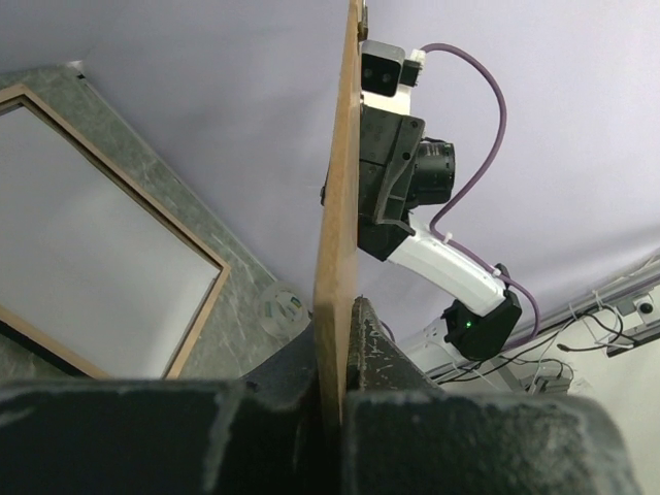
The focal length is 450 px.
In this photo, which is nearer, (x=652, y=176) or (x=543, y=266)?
(x=652, y=176)

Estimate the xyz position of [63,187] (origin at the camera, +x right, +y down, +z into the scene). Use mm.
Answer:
(-401, -91, 707)

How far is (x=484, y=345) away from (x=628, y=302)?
472 mm

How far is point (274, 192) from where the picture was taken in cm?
95.7

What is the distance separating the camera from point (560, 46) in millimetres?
727

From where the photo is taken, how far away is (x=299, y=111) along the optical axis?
0.864 meters

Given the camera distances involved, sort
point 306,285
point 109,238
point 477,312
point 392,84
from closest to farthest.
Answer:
point 392,84, point 477,312, point 109,238, point 306,285

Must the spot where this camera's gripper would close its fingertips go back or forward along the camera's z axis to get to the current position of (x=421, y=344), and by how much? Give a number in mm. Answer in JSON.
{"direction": "forward", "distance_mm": 551}

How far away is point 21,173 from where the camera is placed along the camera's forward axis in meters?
0.666

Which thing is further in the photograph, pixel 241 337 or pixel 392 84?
pixel 241 337

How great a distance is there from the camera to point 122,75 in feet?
2.960

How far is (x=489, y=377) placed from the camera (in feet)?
3.220

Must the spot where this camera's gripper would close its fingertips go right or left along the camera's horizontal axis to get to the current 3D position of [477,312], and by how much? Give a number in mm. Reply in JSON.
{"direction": "right", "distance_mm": 203}

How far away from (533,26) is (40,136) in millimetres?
813

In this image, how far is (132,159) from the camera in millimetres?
857

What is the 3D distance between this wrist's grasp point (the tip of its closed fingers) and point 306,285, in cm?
91.4

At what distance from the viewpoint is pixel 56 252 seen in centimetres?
64.4

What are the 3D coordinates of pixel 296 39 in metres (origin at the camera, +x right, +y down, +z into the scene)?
(-0.058, -0.372, 0.803)

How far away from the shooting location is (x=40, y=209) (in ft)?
2.163

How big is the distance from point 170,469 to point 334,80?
0.857 metres

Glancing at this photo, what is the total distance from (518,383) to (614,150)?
0.545 metres

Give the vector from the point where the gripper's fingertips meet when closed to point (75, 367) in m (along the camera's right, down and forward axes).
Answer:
(-0.318, 0.130, 0.422)

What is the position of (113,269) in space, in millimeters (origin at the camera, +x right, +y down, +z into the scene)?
(-324, 34, 700)

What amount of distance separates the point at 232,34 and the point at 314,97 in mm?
180

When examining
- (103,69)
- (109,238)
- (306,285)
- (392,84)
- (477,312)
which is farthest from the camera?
(306,285)

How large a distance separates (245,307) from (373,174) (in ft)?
1.759
